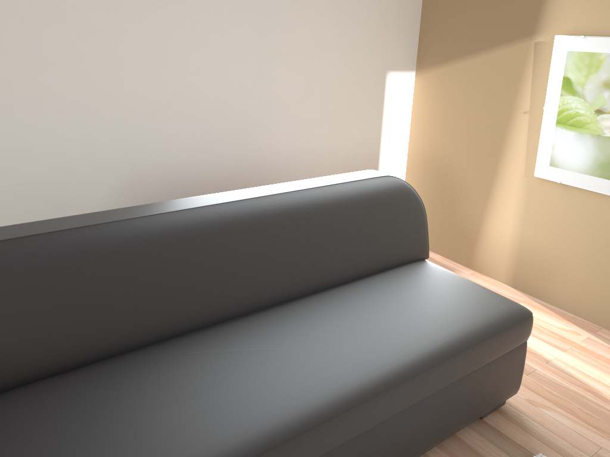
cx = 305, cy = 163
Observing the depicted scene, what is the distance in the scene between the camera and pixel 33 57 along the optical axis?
2.29 metres

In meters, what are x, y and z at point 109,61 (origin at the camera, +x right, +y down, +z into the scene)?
(-0.93, -0.49, 2.49)

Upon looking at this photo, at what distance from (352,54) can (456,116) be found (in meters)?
0.83

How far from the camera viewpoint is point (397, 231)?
245 cm

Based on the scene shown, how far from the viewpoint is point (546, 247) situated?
3.12 meters

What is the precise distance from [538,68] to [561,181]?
66cm

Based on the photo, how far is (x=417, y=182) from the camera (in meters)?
3.87

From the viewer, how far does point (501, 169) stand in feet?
10.8

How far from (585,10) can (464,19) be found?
77cm

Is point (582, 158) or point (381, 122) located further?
point (381, 122)

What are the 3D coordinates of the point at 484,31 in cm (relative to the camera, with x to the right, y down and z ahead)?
(113, -83, 330)

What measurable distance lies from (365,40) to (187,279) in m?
2.16

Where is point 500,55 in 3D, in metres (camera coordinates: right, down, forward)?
(1.20, -0.67, 3.23)

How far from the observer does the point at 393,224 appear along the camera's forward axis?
245 centimetres

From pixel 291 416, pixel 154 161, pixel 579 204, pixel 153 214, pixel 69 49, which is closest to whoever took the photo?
pixel 291 416

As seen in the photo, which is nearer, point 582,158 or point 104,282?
point 104,282

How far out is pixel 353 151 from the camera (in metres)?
3.58

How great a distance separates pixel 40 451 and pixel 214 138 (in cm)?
184

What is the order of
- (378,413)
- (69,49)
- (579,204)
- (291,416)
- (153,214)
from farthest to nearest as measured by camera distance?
1. (579,204)
2. (69,49)
3. (153,214)
4. (378,413)
5. (291,416)

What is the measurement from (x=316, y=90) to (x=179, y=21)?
3.19 feet

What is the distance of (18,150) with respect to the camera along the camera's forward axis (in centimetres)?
234

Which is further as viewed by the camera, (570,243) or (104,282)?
(570,243)

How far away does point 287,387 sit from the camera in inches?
61.3
